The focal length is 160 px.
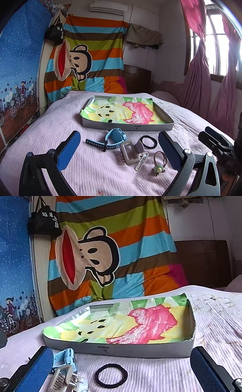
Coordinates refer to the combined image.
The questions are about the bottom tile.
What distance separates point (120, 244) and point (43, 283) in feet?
2.837

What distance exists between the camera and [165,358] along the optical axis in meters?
0.263

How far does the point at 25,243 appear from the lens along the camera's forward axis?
1.172m

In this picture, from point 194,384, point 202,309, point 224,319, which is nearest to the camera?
point 194,384

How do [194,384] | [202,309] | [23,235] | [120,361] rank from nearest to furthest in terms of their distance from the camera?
[194,384] < [120,361] < [202,309] < [23,235]

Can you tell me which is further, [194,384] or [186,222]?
[186,222]

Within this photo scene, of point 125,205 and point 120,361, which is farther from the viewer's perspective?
point 125,205

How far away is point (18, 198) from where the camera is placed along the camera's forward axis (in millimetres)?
1035

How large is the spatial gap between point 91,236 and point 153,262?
2.355 ft

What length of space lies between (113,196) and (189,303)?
1.709 metres

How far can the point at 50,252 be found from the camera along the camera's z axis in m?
1.545

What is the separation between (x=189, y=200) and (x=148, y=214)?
0.534 metres

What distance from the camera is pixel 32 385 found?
7.1 centimetres

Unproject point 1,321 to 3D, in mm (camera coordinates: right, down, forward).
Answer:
(-798, 172, 862)

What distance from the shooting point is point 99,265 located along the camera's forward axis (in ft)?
5.275

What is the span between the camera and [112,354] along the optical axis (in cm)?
29.6

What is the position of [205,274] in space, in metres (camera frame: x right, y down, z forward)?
(0.902, -0.211, 1.564)

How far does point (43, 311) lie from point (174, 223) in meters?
1.669

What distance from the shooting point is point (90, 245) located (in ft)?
5.398

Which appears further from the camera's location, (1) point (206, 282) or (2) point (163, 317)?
(1) point (206, 282)

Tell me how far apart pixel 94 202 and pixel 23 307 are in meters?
1.380

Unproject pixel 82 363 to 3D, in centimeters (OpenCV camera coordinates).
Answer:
(-7.4, 13.6, 29.1)

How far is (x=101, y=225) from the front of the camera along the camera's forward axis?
1.684 meters
